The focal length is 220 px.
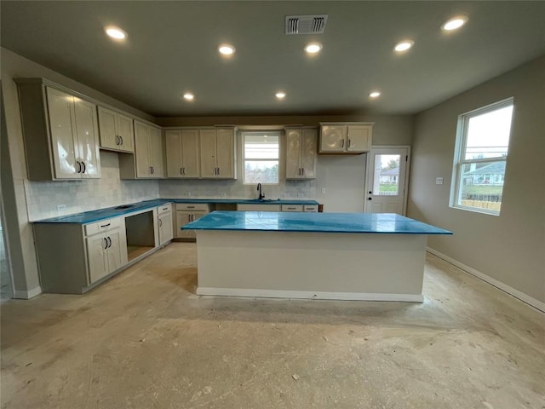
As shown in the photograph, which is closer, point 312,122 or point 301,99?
point 301,99

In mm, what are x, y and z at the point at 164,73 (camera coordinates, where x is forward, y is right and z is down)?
(2869, -1416, -1718)

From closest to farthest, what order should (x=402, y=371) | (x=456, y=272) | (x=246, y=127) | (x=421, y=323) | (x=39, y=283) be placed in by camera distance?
(x=402, y=371), (x=421, y=323), (x=39, y=283), (x=456, y=272), (x=246, y=127)

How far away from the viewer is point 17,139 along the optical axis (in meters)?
2.38

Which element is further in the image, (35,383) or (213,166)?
(213,166)

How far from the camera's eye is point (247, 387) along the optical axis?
4.91ft

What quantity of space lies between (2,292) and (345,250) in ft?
13.5

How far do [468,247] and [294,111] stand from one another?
3834 millimetres

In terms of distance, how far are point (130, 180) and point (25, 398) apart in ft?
11.4

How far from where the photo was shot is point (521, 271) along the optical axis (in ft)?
8.49

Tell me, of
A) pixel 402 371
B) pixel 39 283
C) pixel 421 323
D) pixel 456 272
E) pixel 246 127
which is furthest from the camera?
pixel 246 127

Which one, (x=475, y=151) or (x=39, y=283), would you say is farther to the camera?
(x=475, y=151)

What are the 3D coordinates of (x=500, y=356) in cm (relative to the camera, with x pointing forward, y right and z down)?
(175, 183, 122)

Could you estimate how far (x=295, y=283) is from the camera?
2.57 meters

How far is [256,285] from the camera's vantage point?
2602 millimetres

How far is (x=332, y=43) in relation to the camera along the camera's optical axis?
2.21 m

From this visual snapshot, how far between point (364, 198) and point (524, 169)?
2.60 metres

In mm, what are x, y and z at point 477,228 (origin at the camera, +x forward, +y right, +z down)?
(3209, 3011, 357)

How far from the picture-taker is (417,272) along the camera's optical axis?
8.14ft

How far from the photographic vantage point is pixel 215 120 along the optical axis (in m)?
4.99

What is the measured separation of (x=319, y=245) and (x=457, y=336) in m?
1.44

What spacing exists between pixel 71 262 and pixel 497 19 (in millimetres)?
4941

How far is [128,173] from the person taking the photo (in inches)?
155
